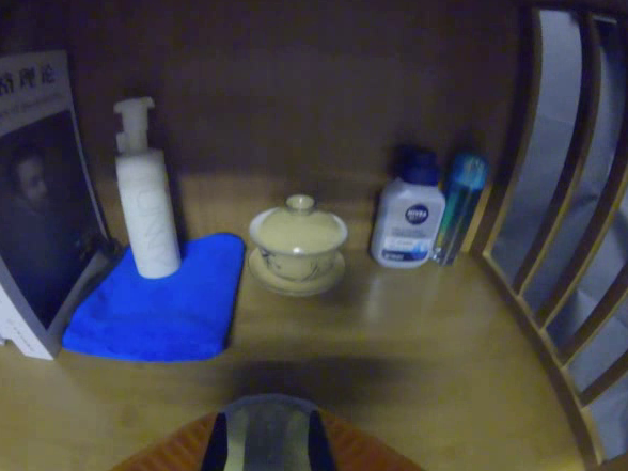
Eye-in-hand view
(1) what is the distance from camera to the surface at (364,260) minus the distance to the surface at (103,145)
Roughly is fine. Tell me briefly.
Solution: The gap is 4 in.
(2) I need to know: is the surface at (339,332) over 4 in from the camera?
Solution: Yes.
(3) Distance from camera to the surface at (412,152) minus distance to the surface at (220,357): what is it? Roughly is fine. Tell me briefly.
Solution: Estimated 3 in.
(4) Camera-to-surface at (213,263) range? Roughly is fine. Tell me briefly.
Solution: Somewhere near 12 in.
(5) Tell me how far into the scene the surface at (91,319) sits, measured from the camera. Roughly is fine. Tell me briefly.
Solution: Its depth is about 9 in.
(6) how far the surface at (412,152) from the surface at (364,260)
Roughly is fine. Tell me briefly.
Solution: They're about 6 in apart.
